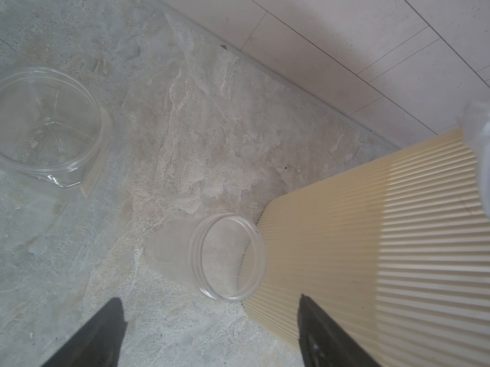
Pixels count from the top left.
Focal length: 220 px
[request] How far must you still advance to be level with the ribbed bin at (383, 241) in inches? Answer in JSON.
[reply] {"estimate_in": 2.7}
[request] What direction, left or right, puts the gripper in line with the ribbed bin? Answer in JSON.
[reply] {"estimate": "right"}
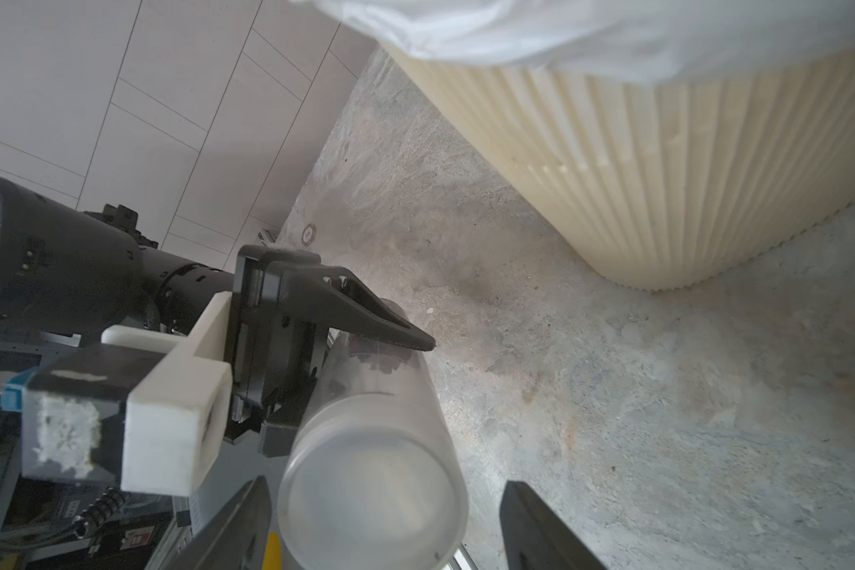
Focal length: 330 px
[request] How far must you still advance to be level with the cream ribbed bin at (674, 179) in inches? Answer in JSON.
[reply] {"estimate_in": 2.0}
[request] What direction, left or right, puts the gripper in line with the cream ribbed bin? Answer in JSON.
[reply] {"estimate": "right"}
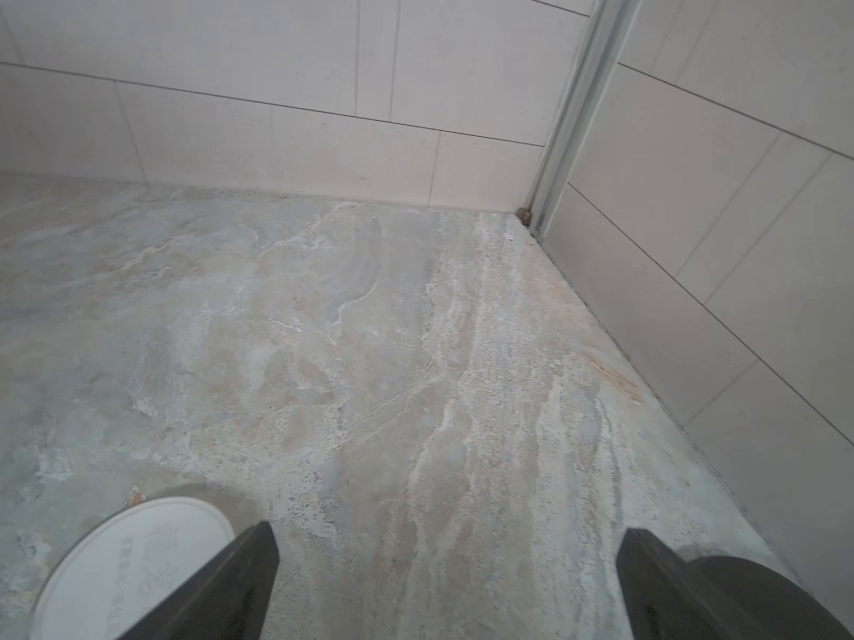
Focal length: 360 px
[request] How far must you still advance to be level with the white lid in inches? Answer in JSON.
[reply] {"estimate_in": 1.5}
[request] What direction, left or right, puts the gripper in line with the white lid? Answer in JSON.
[reply] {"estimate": "left"}
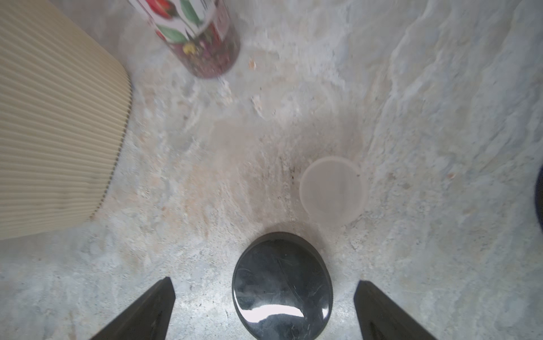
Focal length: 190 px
[request] How far must you still advance to be level with the jar in inches? Answer in JSON.
[reply] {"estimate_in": 4.5}
[request] What direction, left or right, puts the gripper in line with the jar? Answer in JSON.
[reply] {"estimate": "left"}
